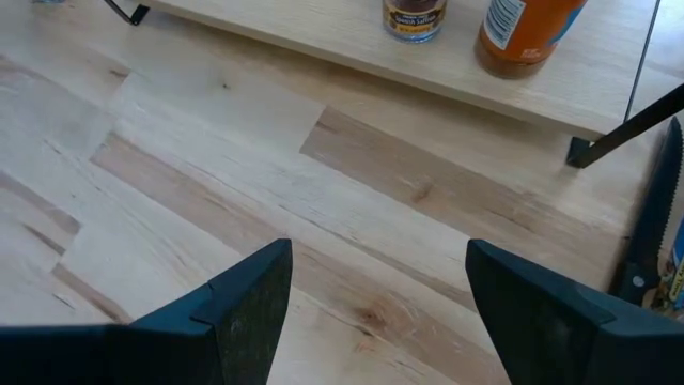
Does the point at column 123, row 219 sit beyond the 200 millimetres mark from the camera?
Answer: Yes
If I drew a straight line from the point at column 123, row 219 to the point at column 543, row 216, how long would it be? Roughly is fine.
Answer: 311 millimetres
The point at column 345, row 41 is how far from the camera? Roughly is fine.
Answer: 237 millimetres
Is the point at column 543, row 216 at a shallower depth than the point at column 241, row 124?
Answer: Yes
Report the depth value at the point at column 373, row 167. Roughly is fine.
Answer: 257 millimetres
How far back from the lens is the point at column 668, row 168? Roughly is fine.
Answer: 227 millimetres
I need to know if the point at column 626, row 166 is closer than 100 millimetres to the camera.
Answer: No
What is the true 3D distance from the point at column 668, row 168 to the point at column 626, row 166? Roughly is fine.
Answer: 23 millimetres
